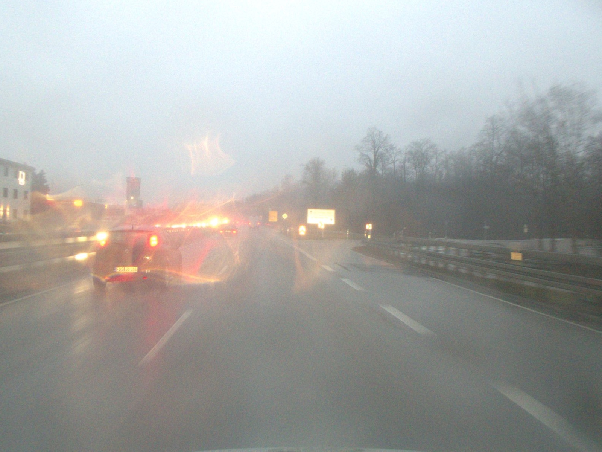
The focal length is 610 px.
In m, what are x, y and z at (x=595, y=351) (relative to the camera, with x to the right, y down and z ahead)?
(3.88, 1.58, 8.14)

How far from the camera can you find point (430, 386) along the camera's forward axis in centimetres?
611

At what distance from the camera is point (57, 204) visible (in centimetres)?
5411

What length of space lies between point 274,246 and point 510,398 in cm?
5483

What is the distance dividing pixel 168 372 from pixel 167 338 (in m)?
1.77

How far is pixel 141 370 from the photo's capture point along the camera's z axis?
21.1ft

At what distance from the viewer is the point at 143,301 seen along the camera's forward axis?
1226 centimetres

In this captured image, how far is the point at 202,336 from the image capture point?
8.31 m

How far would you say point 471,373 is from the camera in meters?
6.59

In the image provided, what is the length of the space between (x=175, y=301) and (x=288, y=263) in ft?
180

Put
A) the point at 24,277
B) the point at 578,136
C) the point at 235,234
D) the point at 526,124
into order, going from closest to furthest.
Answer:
the point at 24,277, the point at 526,124, the point at 578,136, the point at 235,234

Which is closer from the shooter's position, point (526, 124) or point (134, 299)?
point (134, 299)

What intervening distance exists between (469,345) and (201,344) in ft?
11.4

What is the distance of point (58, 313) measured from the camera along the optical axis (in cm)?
1032

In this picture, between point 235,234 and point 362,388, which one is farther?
point 235,234

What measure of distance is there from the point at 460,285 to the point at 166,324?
10.9 m

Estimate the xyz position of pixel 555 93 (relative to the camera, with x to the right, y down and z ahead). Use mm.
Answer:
(15925, -7916, 38408)

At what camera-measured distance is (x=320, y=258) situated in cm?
6042

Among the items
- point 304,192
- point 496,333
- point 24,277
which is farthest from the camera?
point 304,192

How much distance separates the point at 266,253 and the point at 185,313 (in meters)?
56.6

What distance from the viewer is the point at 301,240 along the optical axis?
60.5m

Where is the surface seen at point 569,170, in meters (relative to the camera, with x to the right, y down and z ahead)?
(16.48, -3.25, 37.72)

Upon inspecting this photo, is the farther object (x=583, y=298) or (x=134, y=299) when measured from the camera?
(x=583, y=298)
